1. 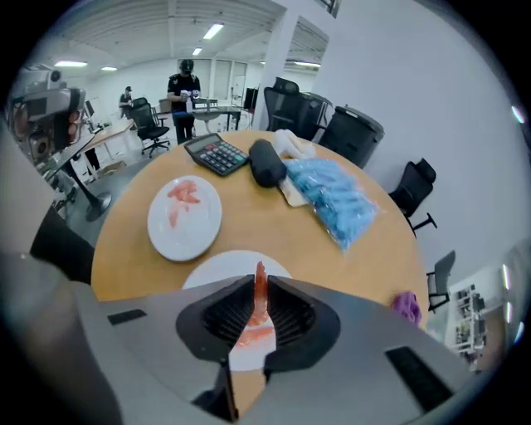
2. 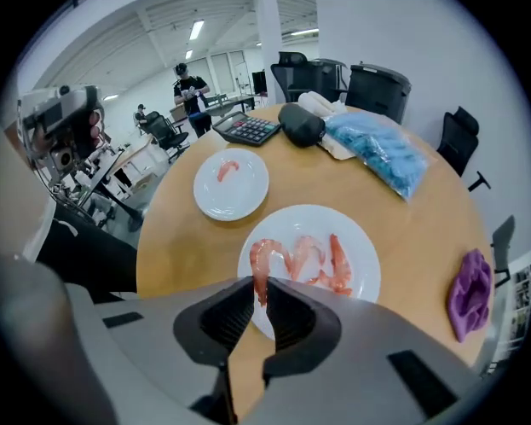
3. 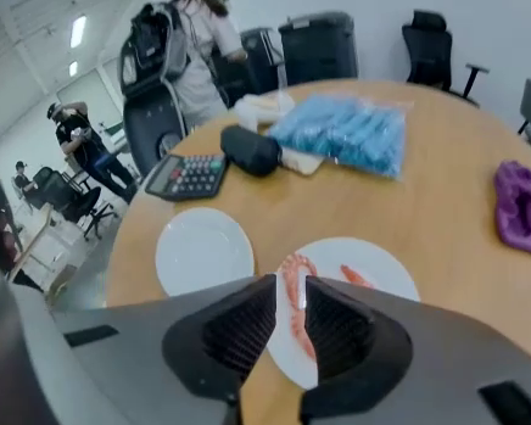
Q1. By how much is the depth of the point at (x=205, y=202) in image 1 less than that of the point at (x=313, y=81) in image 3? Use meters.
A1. 1.018 m

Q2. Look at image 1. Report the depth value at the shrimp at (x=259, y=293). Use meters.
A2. 0.103 m

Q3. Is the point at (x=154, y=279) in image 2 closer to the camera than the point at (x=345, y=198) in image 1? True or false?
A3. true

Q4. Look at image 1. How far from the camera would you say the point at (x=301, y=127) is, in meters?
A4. 1.410 m

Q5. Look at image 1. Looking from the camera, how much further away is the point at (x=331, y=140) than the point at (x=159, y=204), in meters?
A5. 1.031 m

